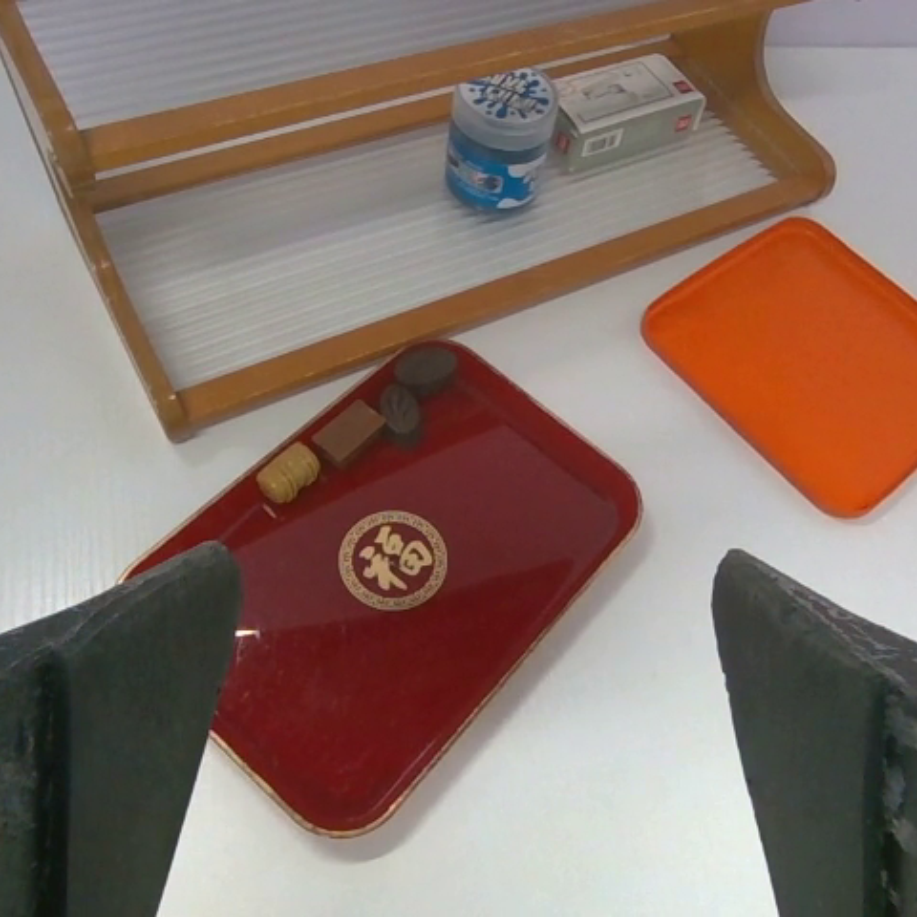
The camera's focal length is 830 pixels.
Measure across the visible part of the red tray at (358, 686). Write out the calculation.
Actual size ≈ 24.2 cm
Edges: (218, 742), (518, 390)
Size in pixels = sqrt((518 - 218)^2 + (742 - 390)^2) = 462 px
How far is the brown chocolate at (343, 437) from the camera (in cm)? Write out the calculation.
Actual size ≈ 3.7 cm
Edges: (325, 457), (372, 409)
Size in pixels = sqrt((372 - 325)^2 + (457 - 409)^2) = 67 px
Depth = focal length * actual size / size in pixels = 830 * 3.7 / 67 = 45.8 cm
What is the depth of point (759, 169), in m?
0.626
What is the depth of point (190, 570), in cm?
12.7
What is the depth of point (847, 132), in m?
0.674
